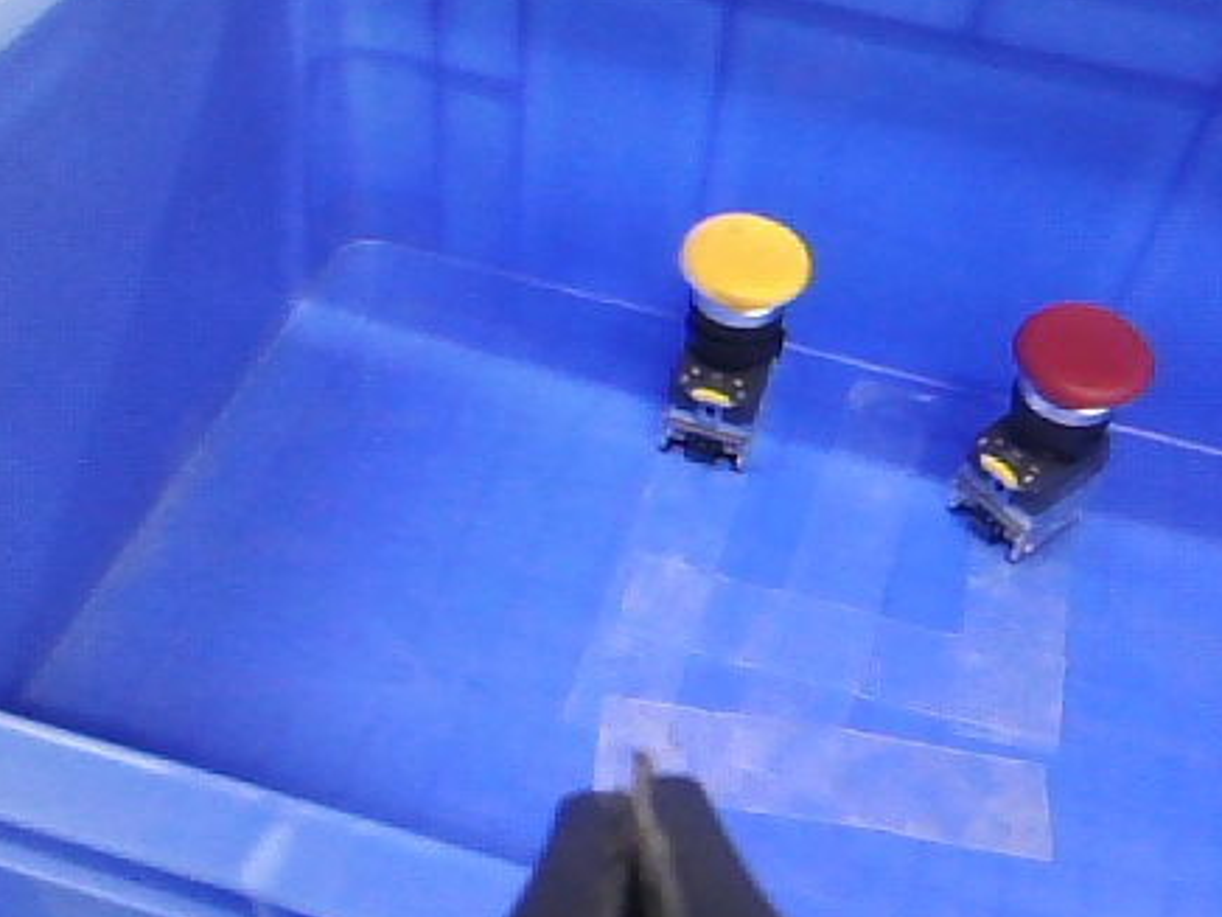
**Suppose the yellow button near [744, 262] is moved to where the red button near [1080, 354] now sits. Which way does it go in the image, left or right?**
right

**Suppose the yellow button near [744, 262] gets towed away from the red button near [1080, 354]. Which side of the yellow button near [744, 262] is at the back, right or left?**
right

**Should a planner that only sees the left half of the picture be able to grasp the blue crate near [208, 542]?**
yes

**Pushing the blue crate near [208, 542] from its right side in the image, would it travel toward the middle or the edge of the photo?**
the edge

